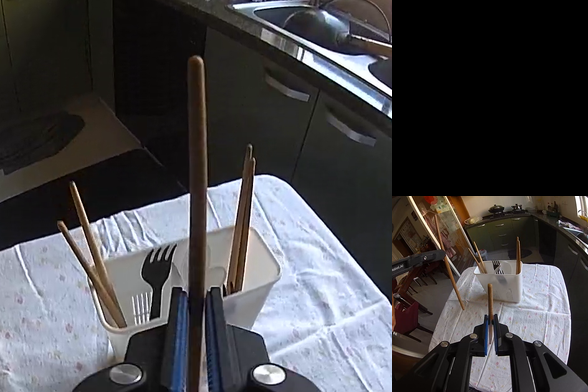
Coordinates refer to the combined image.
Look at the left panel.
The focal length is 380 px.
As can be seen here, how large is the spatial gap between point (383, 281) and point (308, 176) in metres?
0.310

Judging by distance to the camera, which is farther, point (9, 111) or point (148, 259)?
point (9, 111)

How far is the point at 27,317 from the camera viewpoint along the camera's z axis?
0.407 metres

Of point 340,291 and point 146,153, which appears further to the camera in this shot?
point 146,153

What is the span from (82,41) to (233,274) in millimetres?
1715

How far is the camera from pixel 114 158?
1685 millimetres

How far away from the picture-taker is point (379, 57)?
33.44 inches

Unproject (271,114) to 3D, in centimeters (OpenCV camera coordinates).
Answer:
(18.7, -20.1, 92.7)

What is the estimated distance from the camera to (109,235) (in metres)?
0.505

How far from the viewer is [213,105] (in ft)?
3.677

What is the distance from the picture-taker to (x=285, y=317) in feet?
1.439

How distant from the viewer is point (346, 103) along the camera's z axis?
28.23 inches

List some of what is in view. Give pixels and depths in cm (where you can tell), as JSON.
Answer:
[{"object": "black fork", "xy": [158, 275], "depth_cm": 32.0}, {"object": "long wooden chopstick", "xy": [196, 173]}, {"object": "white utensil holder", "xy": [260, 281]}]

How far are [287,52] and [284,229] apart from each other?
0.454 metres

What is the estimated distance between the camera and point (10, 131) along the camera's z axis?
5.846ft

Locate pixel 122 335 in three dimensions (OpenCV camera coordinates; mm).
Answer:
(-52, 98, 254)

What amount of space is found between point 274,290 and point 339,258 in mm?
116

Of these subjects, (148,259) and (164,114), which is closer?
(148,259)
